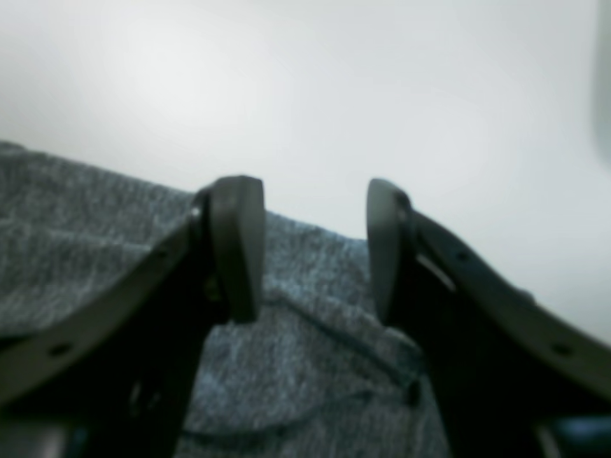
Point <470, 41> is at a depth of 21.3 centimetres.
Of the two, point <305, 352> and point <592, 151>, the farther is point <592, 151>.
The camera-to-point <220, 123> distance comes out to 19.1 centimetres.
